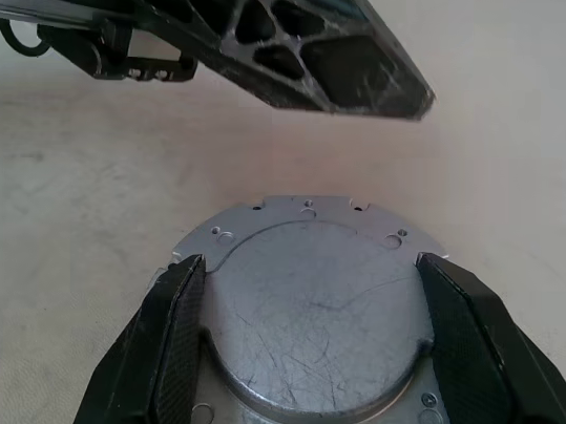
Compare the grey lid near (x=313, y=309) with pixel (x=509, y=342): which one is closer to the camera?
pixel (x=509, y=342)
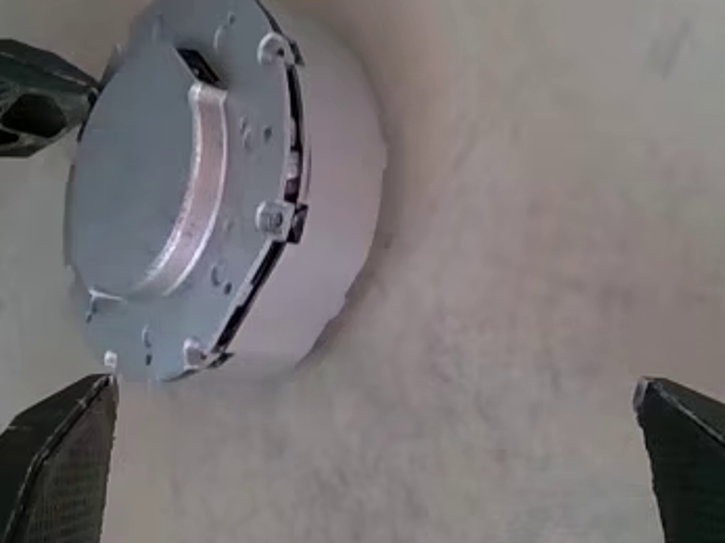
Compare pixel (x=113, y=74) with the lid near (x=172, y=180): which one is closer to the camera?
the lid near (x=172, y=180)
